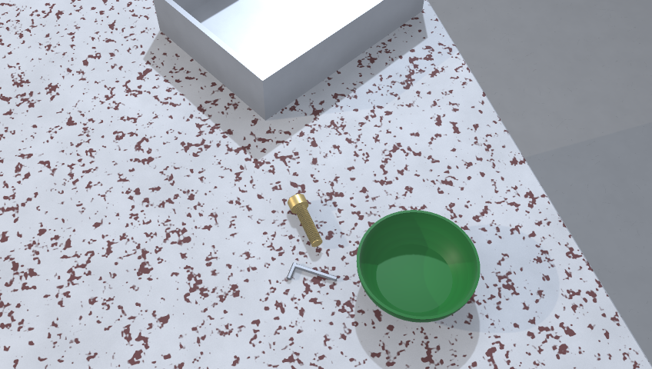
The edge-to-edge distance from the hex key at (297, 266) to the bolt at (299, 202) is 1.7 cm.
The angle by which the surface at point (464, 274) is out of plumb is 40 degrees.
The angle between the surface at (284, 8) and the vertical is 90 degrees.
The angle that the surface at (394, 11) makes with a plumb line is 0 degrees.
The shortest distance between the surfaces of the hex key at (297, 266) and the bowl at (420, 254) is 2.3 cm.
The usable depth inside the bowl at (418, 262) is 2.5 cm.
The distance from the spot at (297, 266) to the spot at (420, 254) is 9.9 cm.
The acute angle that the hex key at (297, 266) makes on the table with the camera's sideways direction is 19 degrees.
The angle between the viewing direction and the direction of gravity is 35 degrees.
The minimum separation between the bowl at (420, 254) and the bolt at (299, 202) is 3.6 cm.
